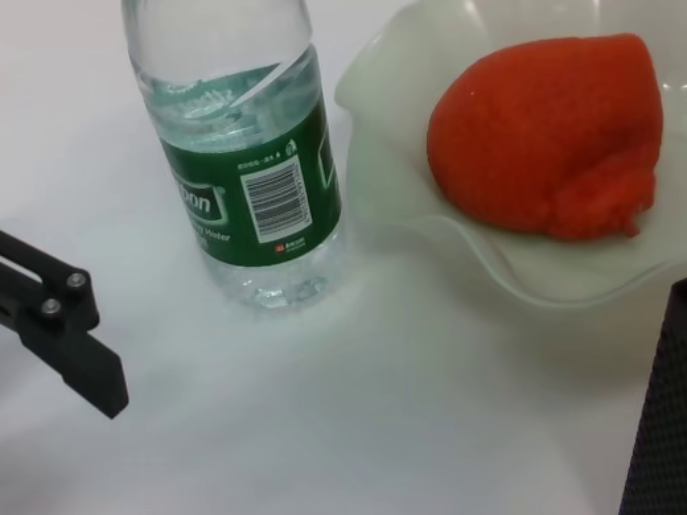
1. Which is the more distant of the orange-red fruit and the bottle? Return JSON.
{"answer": "orange-red fruit"}
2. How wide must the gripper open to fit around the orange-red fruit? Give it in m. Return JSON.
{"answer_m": 0.088}
